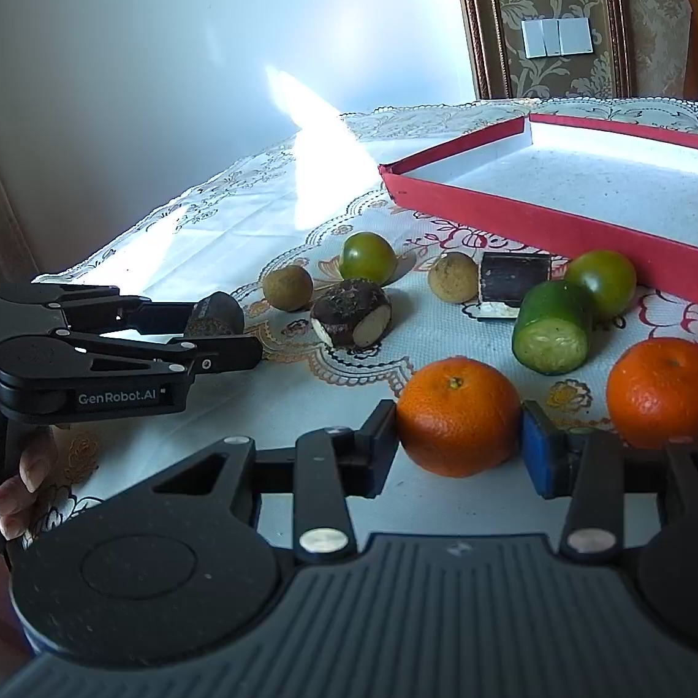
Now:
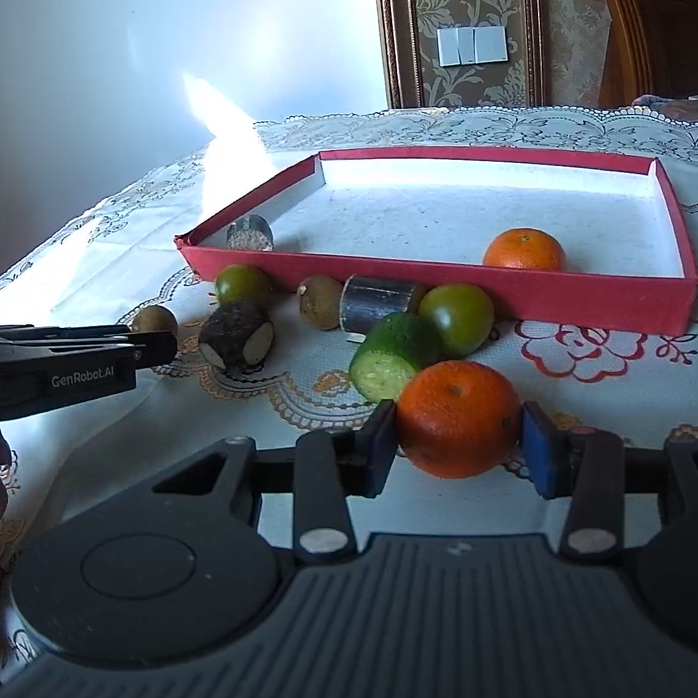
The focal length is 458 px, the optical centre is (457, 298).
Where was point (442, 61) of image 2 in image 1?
[528, 53]
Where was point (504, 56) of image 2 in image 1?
[588, 48]
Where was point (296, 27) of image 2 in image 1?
[379, 19]
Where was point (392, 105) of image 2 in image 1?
[480, 96]
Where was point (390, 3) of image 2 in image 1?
out of view
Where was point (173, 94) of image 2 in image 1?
[256, 86]
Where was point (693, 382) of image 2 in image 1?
out of view
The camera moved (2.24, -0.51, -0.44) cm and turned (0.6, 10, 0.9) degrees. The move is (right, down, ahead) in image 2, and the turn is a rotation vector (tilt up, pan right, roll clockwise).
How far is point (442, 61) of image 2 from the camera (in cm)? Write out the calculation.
In image 1: (528, 53)
Lens distortion: too large to triangulate
Estimated depth ≈ 91.3 cm
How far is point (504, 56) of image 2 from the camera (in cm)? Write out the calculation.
In image 1: (588, 48)
Lens distortion: too large to triangulate
Estimated depth ≈ 96.4 cm
